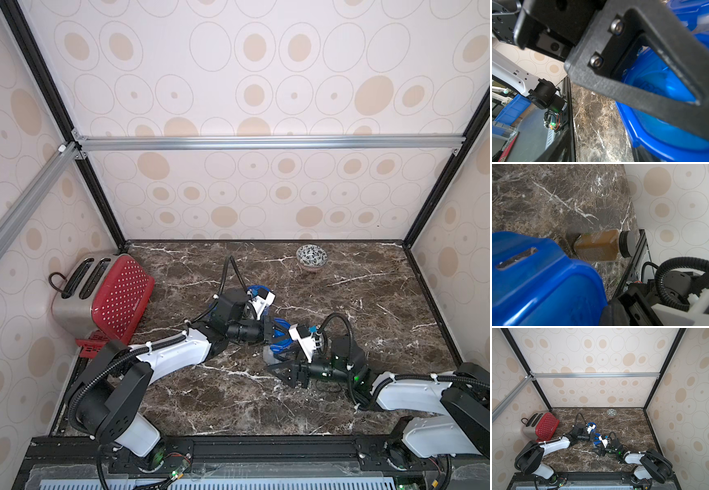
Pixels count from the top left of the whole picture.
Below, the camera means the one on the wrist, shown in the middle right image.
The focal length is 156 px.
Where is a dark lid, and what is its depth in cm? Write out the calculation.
Pixel: (627, 244)
Edges: (625, 231), (628, 256)
Span in the image = √((628 - 625)² + (256 - 231)²) = 25 px
True span ≈ 3.9 cm
Distance = focal length · true span / span in the image = 156 · 3.9 / 25 = 24.3 cm
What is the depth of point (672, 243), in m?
0.689
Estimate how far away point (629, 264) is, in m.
0.517
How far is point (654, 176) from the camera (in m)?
0.603
